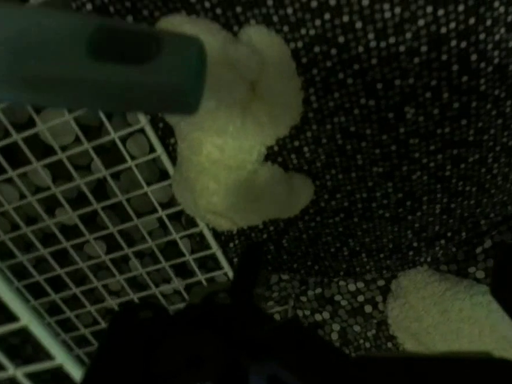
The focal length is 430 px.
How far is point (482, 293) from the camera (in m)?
0.55
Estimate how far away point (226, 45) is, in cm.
28.6
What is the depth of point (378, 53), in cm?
31.4
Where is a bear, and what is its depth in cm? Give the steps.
Location: (234, 174)
Opposite edges: (225, 30), (248, 226)
Apparent size = √((248 - 225)² + (226 - 30)²) = 197 px
True size ≈ 15.4 cm
Distance = focal length × true size / apparent size = 430 × 15.4 / 197 = 33.6 cm
